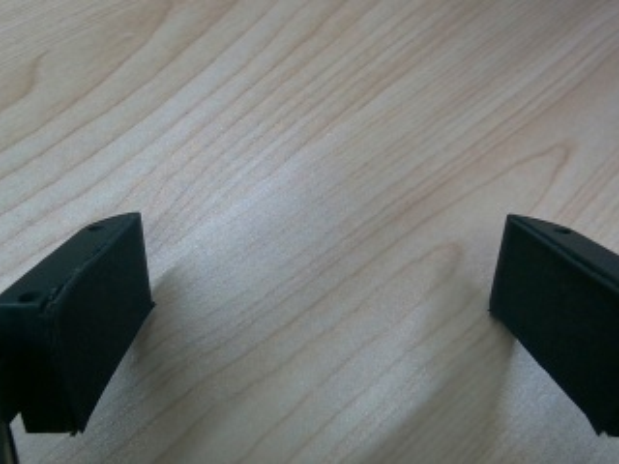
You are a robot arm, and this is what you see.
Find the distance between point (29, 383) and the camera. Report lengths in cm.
About 5.8 cm.
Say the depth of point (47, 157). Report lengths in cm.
About 11.6 cm.
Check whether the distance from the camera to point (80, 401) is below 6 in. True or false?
True.
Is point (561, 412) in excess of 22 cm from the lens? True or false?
False.
